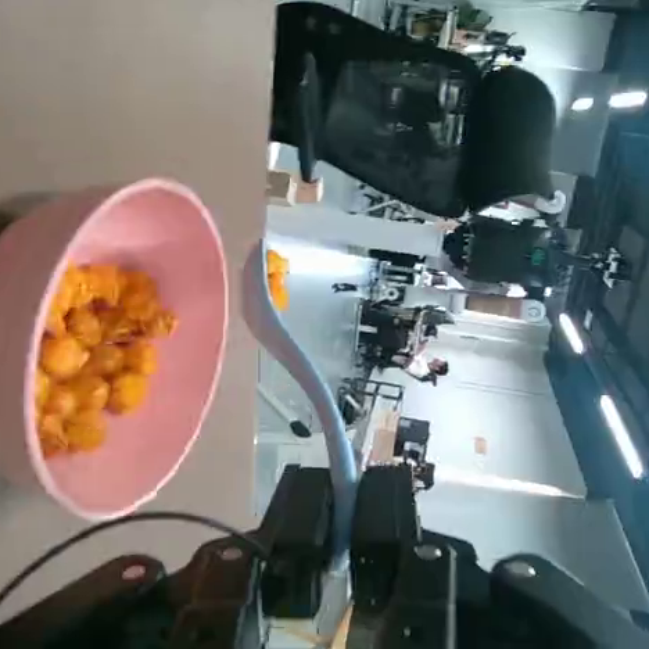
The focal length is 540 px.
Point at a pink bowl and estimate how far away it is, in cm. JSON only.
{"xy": [151, 226], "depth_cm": 24.2}
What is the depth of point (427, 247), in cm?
209.9
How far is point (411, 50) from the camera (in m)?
1.27
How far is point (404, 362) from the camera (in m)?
7.56
